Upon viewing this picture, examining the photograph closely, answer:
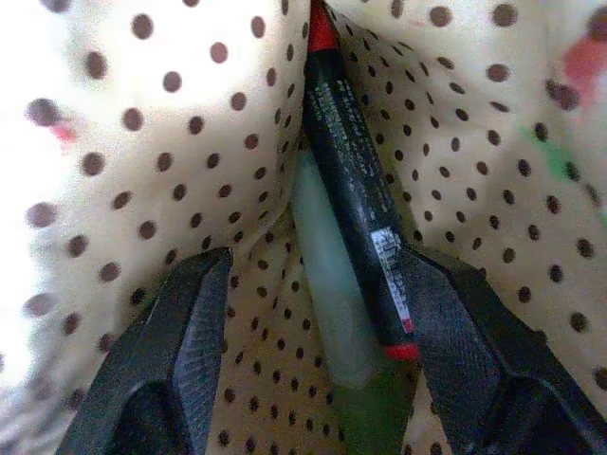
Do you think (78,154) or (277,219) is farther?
(277,219)

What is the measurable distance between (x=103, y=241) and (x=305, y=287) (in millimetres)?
78

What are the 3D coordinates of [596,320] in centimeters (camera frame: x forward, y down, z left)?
(7.9, 2.0, -6.3)

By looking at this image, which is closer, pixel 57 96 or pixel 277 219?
pixel 57 96

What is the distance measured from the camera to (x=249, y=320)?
0.406ft

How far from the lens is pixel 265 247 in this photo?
12.7cm

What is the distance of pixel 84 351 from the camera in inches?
2.97

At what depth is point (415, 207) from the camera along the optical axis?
13.2cm

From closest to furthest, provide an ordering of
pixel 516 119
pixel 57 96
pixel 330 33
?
pixel 57 96
pixel 516 119
pixel 330 33

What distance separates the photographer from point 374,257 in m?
0.114

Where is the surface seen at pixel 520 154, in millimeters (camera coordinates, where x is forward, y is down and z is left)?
(87, -17, -52)

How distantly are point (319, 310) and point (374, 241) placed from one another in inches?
1.27

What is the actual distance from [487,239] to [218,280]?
0.074 metres

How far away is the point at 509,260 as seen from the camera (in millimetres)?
97

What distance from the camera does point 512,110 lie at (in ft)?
0.274

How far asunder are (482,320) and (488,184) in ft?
0.152

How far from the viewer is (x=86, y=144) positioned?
6.5 centimetres

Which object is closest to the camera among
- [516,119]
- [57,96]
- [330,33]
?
[57,96]

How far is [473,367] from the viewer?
0.068 meters

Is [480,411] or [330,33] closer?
[480,411]

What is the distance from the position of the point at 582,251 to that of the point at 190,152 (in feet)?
0.283

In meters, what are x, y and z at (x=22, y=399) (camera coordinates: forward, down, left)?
(0.069, 0.032, 0.051)
